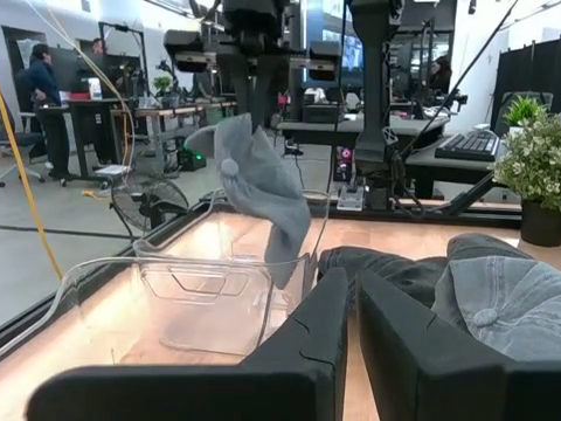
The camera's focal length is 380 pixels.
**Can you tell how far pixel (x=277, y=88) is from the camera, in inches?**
16.0 inches.

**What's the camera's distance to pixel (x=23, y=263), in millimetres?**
2695 millimetres.

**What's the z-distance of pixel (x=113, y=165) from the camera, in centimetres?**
485.9 centimetres.

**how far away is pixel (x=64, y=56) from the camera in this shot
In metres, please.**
4.341 metres.

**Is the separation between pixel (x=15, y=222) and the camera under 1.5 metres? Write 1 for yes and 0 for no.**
0

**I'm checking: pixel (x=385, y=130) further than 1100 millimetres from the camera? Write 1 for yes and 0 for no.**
0

